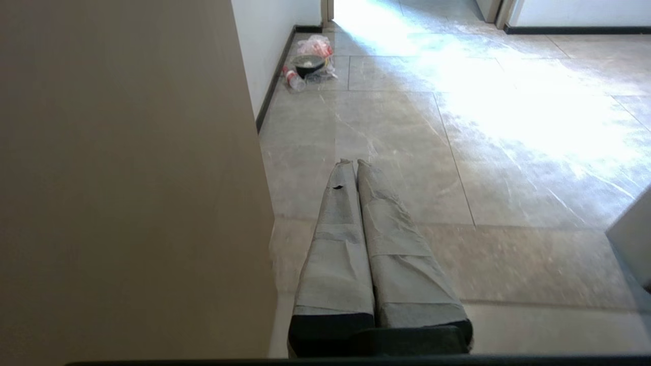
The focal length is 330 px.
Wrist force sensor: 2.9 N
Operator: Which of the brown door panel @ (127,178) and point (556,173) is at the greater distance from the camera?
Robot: point (556,173)
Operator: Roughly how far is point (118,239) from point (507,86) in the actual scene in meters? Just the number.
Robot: 1.826
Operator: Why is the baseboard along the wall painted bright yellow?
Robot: The baseboard isn't yellow; it is dark, close to black.
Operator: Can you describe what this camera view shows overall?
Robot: The view looks down at a tiled floor, with two gripper fingers wrapped in grey material reaching in from the bottom. A brown panel fills the left side, and a small pile of items including a dark round container and clear plastic sits by the wall farther back. Bright light reflects off the tiles toward the upper right.
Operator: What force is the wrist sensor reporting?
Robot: 2.9 N
